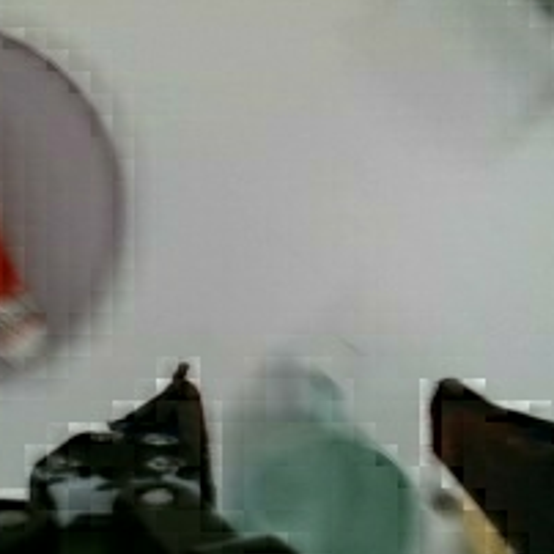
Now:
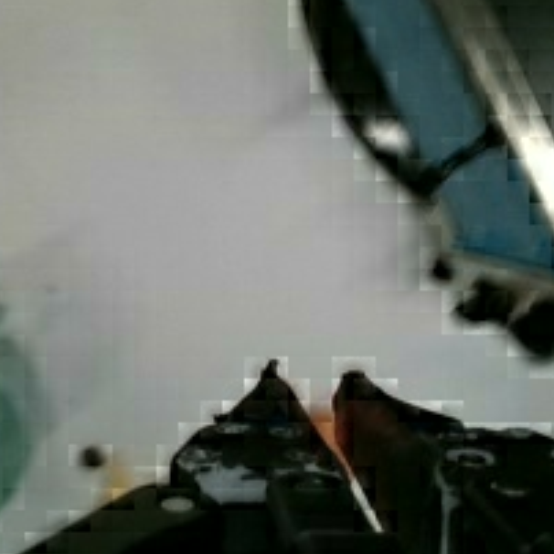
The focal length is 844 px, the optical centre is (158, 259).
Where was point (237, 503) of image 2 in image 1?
on the gripper
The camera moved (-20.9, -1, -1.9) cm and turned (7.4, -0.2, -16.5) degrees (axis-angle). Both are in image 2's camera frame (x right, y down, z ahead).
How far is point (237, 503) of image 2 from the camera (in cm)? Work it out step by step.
Match in image 1: it moves with the camera, so can't triangulate
Depth by eye ≈ 10.8 cm
